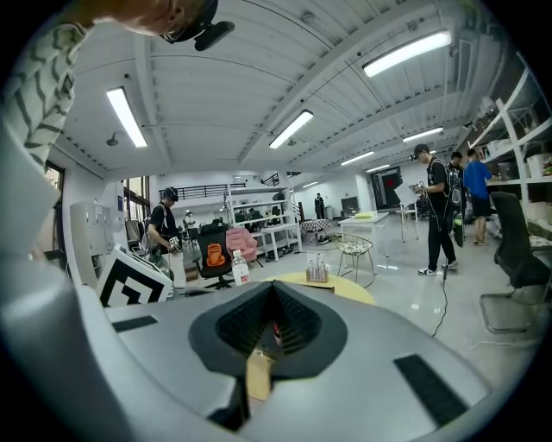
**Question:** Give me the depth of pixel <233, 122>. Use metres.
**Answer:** 2.0 metres

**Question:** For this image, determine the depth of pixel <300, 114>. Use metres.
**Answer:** 1.7 metres

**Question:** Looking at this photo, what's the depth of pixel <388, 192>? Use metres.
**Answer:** 4.1 metres

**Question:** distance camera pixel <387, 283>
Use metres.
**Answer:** 1.3 metres

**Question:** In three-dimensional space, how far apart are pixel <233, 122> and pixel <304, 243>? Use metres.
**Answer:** 3.5 metres

